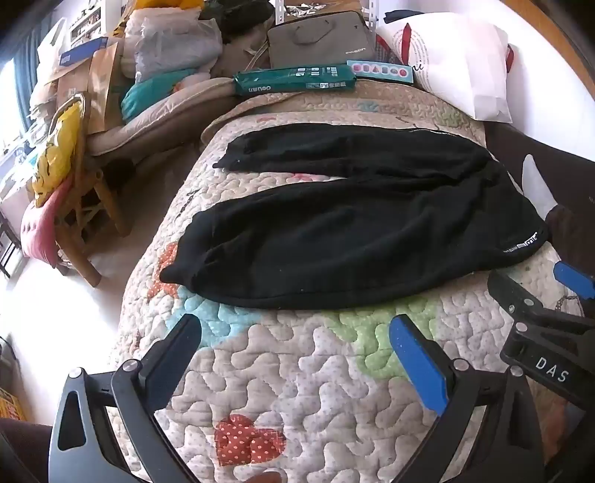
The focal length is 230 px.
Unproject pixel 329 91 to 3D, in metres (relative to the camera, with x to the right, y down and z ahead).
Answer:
(0.090, -0.428, 0.505)

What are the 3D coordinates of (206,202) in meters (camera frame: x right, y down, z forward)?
(-0.112, -0.059, 0.269)

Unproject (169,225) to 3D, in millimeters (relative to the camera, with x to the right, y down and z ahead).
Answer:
(-165, -32, 267)

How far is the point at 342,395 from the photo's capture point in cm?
12.5

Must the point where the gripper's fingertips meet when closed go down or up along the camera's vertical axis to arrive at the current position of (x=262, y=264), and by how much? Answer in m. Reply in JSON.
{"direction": "up", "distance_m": 0.022}

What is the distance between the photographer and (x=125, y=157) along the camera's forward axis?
549 millimetres

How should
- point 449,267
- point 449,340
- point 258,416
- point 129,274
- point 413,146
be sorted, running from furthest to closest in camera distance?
point 129,274 > point 413,146 > point 449,267 > point 449,340 > point 258,416

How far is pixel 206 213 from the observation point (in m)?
0.218

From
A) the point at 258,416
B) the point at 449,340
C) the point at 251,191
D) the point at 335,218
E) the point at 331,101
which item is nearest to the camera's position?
the point at 258,416

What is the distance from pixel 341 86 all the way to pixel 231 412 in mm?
666

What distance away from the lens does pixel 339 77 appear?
1.545ft

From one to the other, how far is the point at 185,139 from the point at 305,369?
2.150 feet

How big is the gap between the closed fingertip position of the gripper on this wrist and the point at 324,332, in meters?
0.043

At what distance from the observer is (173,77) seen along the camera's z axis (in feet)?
1.580

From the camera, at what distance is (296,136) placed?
35.8 cm

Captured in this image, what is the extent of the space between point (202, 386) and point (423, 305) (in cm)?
18.4

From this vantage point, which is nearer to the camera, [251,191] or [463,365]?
[463,365]

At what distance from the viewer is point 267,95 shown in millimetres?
505

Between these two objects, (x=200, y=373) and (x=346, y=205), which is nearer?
(x=200, y=373)

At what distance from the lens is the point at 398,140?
34.2 cm

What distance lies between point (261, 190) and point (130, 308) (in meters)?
0.208

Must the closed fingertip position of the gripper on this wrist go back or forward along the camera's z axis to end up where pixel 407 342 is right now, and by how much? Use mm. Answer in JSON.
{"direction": "back", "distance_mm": 39}

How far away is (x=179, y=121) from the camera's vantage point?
476 mm

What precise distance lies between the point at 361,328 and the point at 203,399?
126 millimetres

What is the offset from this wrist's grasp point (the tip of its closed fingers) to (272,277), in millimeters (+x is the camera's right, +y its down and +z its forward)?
(-19, -13, 52)

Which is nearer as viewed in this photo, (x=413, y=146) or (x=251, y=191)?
(x=251, y=191)

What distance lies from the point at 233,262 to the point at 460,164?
15.16 inches
